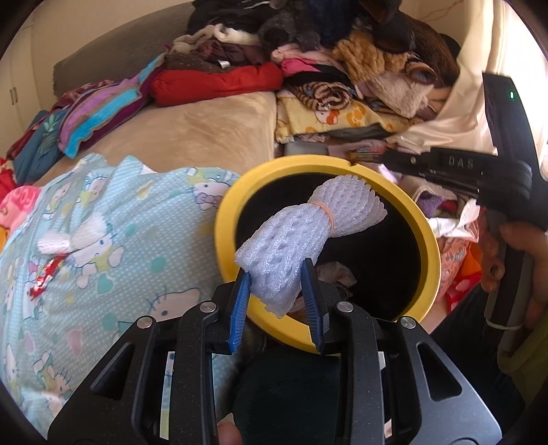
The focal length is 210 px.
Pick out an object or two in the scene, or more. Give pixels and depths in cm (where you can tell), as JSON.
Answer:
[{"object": "red roll", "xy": [216, 82], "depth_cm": 62.2}, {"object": "white foam net", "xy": [308, 233]}, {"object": "light blue cat-print blanket", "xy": [103, 274], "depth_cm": 19.1}, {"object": "single yellow-rimmed bin", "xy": [430, 240], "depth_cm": 21.6}, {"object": "bed", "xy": [206, 134], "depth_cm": 44.0}]

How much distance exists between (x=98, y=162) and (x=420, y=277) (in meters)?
0.670

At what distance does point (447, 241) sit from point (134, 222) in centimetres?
70.1

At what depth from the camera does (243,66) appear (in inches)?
26.36

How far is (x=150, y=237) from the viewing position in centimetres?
23.1

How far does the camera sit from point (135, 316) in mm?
163

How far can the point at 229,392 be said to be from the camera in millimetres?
154

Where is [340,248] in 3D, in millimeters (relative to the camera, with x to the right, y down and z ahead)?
(118, 53, 357)

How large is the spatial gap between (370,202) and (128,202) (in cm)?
31.6

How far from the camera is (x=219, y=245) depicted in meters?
0.188

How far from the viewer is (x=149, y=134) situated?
467mm

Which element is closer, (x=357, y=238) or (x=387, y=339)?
(x=387, y=339)

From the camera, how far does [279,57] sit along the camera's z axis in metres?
0.651

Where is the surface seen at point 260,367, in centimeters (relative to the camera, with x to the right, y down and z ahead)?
(-1.1, 13.1, 15.2)

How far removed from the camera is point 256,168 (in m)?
0.274

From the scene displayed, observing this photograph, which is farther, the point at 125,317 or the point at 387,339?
the point at 125,317

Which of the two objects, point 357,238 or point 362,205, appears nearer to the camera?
point 362,205

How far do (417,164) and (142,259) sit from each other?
0.994 feet
